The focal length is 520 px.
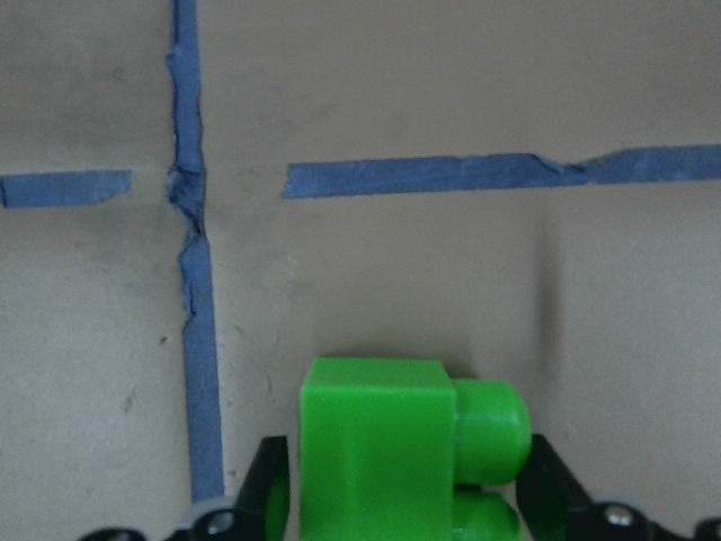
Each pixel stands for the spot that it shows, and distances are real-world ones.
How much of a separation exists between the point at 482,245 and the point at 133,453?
0.410 feet

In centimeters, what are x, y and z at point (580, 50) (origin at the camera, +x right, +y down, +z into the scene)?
(6.3, -6.4, 15.1)

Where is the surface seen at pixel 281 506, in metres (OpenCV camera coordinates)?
(-0.022, 0.063, 0.141)

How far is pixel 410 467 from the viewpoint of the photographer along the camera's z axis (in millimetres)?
123

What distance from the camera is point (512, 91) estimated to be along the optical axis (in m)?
0.152

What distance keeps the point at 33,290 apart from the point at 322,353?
0.091 metres

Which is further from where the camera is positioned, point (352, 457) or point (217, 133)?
point (217, 133)

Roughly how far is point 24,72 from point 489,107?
13.8 centimetres

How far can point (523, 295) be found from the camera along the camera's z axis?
0.156 m

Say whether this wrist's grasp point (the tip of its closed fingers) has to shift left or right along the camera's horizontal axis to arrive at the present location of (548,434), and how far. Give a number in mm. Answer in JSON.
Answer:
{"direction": "right", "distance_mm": 45}

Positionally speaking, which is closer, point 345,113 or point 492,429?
point 492,429

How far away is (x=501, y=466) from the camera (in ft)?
0.434

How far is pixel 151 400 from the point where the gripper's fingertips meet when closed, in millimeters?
79

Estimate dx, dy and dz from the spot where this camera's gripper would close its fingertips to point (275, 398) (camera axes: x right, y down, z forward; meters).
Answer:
(-0.039, -0.018, 0.000)

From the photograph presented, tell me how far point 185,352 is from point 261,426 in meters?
0.033

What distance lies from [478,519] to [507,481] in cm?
1.2

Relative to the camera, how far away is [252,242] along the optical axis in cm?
15.7

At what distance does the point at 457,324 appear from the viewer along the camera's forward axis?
6.19 inches

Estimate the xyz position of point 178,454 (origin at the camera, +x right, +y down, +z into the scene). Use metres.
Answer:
(-0.057, 0.057, 0.163)

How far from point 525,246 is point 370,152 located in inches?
2.11

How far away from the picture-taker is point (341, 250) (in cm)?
15.7

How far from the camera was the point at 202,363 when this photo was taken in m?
0.160

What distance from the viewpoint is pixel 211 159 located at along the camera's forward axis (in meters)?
0.156
